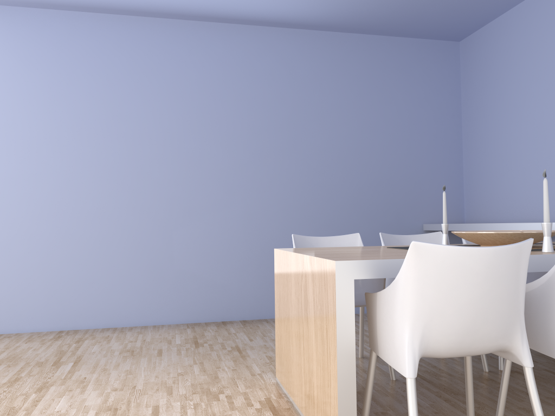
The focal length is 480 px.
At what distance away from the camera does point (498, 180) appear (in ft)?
14.3

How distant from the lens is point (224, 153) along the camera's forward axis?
4.33 m

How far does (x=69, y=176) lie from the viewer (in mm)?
4037

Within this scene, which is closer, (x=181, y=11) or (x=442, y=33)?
(x=181, y=11)

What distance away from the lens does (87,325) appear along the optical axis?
4.02 m

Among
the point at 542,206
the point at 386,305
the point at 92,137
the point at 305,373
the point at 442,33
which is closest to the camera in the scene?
the point at 386,305

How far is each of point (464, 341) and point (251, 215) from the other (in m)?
2.98

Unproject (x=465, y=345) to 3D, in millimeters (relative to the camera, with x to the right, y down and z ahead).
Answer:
(598, 439, 1530)

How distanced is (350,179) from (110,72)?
7.73 feet

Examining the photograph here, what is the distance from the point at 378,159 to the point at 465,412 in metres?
2.87

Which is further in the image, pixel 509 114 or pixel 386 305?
pixel 509 114

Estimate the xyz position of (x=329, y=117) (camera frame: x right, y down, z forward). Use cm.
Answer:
(49, -86, 457)

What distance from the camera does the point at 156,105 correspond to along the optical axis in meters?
4.22

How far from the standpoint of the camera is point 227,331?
3.87m

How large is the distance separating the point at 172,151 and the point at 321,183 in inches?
55.1

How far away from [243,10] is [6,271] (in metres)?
2.92

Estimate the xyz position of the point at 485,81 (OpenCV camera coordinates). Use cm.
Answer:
(195, -119, 451)

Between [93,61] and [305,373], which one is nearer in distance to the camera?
[305,373]

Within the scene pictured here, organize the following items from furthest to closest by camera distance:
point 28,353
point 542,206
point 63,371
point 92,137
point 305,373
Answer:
1. point 92,137
2. point 542,206
3. point 28,353
4. point 63,371
5. point 305,373

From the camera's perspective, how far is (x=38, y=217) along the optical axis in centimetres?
397

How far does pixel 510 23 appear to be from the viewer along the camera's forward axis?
13.7 feet

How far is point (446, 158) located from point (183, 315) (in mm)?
2970

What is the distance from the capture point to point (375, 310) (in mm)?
1732
